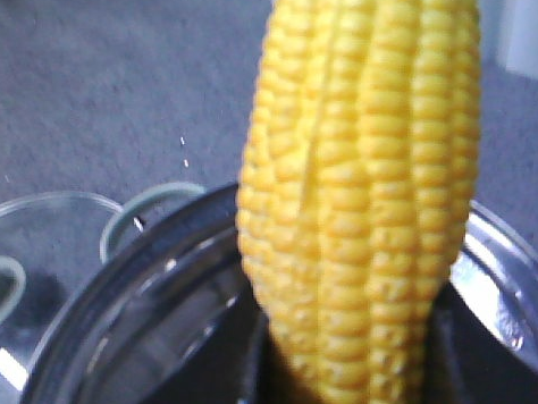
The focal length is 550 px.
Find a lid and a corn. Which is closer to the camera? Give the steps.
Lid: pixel (13, 284), depth ~ 45.6 cm
Corn: pixel (359, 177), depth ~ 7.8 cm
Depths: 7.8 < 45.6
Closer: corn
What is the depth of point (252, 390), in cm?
7.1
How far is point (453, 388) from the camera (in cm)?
7.0
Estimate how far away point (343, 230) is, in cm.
7.7
